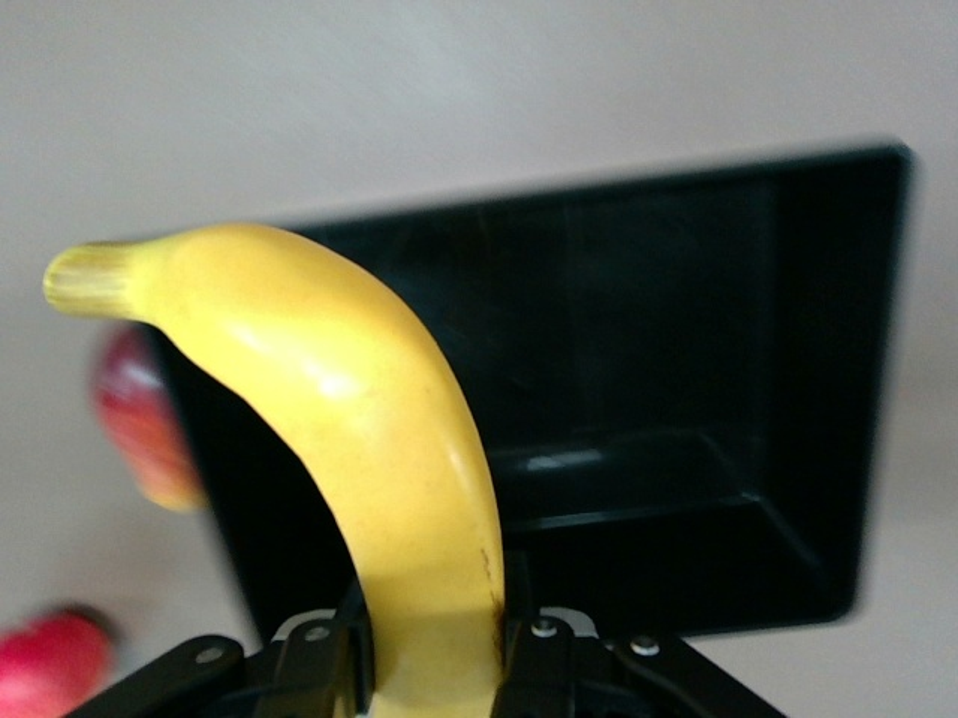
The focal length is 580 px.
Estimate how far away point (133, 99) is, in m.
0.299
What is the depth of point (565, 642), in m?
0.113
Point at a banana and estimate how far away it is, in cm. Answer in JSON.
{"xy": [361, 434], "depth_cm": 11.4}
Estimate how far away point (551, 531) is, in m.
0.392
